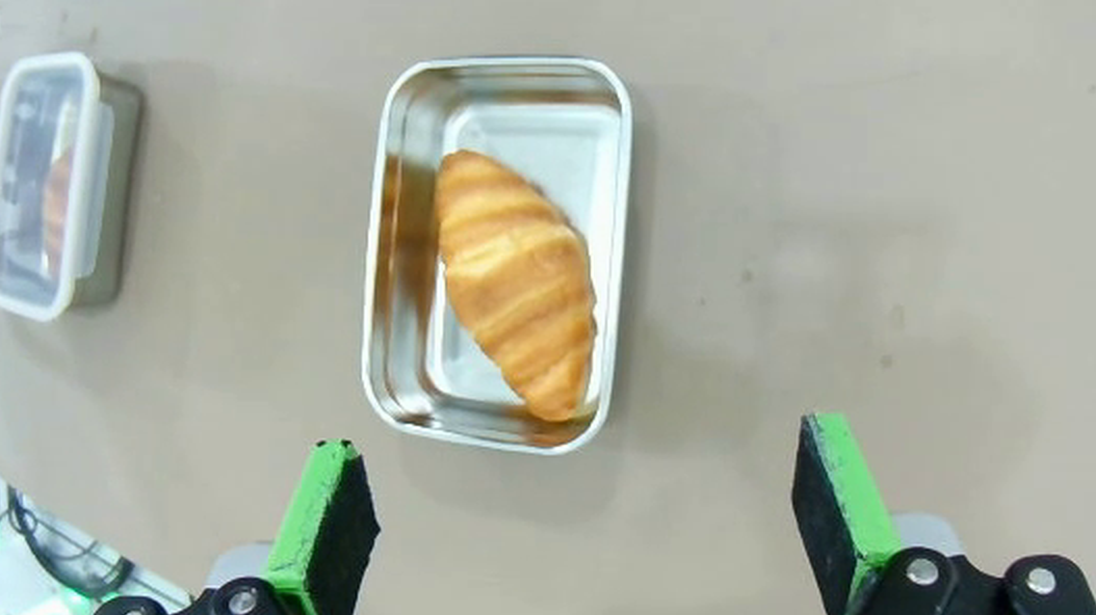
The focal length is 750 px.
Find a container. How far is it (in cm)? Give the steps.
Pixel: (552, 119)
Edge pixels: (481, 445), (510, 59)
Apparent size = √((510 − 481)² + (445 − 59)²) = 387 px
True size ≈ 19.0 cm
Depth = focal length × true size ÷ apparent size = 750 × 19.0 ÷ 387 = 36.8 cm
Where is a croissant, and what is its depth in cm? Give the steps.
Pixel: (514, 256)
Edge pixels: (498, 163), (542, 419)
Apparent size = √((542 − 498)² + (419 − 163)²) = 260 px
True size ≈ 12.9 cm
Depth = focal length × true size ÷ apparent size = 750 × 12.9 ÷ 260 = 37.2 cm
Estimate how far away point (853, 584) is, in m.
0.094
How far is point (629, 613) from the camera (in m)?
0.380
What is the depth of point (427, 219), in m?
0.389
